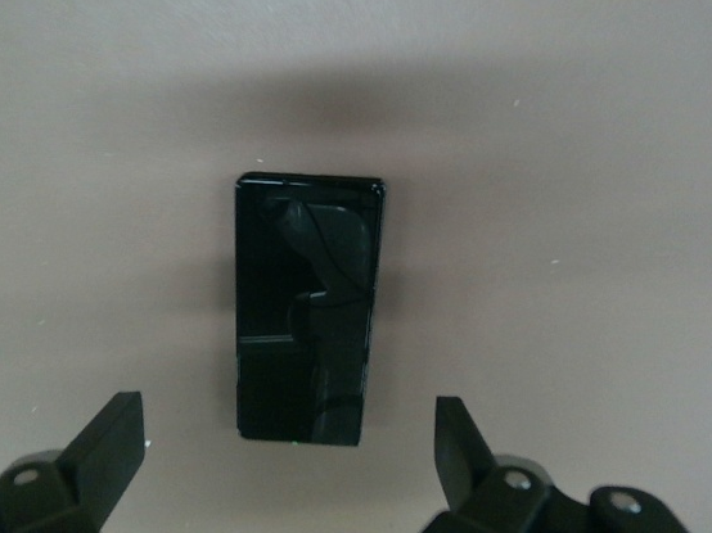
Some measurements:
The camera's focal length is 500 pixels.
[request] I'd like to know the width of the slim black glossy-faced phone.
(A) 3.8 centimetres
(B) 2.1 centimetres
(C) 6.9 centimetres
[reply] C
